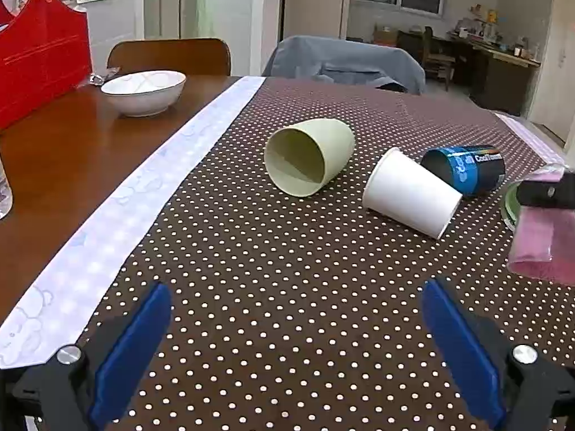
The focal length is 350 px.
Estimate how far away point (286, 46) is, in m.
1.010
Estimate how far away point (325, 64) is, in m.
1.019
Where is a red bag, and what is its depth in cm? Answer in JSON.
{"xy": [38, 57], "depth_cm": 58.9}
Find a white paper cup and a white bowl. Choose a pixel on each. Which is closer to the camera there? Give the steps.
White paper cup: pixel (402, 190), depth ≈ 32.0 cm
White bowl: pixel (138, 94), depth ≈ 52.9 cm
Comparison: 32.0 < 52.9
Answer: white paper cup
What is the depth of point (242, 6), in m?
2.129
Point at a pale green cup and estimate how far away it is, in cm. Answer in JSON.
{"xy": [305, 155], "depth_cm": 40.4}
